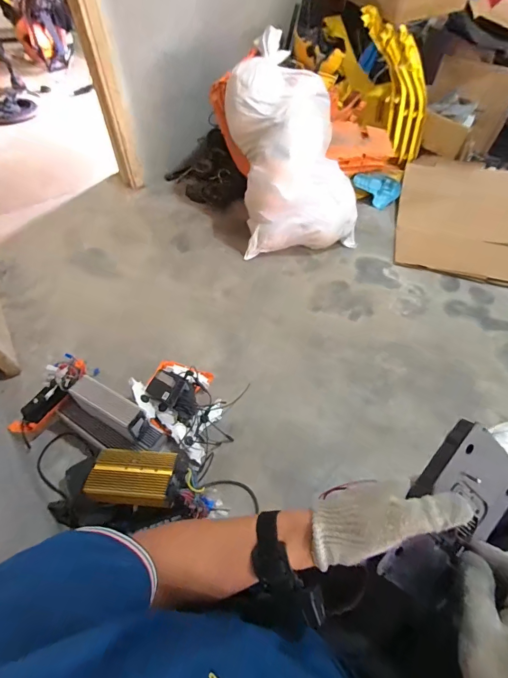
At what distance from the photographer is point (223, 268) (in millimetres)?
1554

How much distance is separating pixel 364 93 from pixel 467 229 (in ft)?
3.337

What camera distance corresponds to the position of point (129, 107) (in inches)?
62.93

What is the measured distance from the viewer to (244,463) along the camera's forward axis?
103.4 centimetres

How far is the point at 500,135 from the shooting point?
2.020 m

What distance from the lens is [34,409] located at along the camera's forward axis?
1029 millimetres

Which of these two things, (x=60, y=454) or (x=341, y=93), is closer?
(x=60, y=454)

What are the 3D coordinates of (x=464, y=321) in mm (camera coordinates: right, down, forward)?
(844, -71, 1368)

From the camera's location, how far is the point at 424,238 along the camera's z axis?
1.838 m

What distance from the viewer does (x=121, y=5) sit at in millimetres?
1331

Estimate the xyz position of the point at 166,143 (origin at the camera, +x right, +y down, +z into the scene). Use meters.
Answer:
(-0.474, -1.058, 1.853)

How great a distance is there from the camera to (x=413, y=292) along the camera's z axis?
60.04 inches

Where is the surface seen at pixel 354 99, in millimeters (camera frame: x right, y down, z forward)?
(529, -1262, 1803)

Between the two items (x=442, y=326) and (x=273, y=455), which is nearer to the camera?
(x=273, y=455)

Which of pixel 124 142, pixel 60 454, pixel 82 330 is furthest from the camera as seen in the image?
pixel 124 142

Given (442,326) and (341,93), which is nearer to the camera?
(442,326)

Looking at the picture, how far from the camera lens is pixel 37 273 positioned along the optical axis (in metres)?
1.571

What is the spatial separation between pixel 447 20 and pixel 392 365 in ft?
6.575

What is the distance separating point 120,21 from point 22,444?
1.631 meters

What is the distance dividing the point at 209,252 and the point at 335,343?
0.738 metres

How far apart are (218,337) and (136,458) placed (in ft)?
1.905

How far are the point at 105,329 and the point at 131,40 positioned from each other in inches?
47.99

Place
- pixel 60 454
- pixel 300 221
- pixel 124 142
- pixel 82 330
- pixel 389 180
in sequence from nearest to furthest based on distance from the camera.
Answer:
1. pixel 60 454
2. pixel 82 330
3. pixel 300 221
4. pixel 124 142
5. pixel 389 180
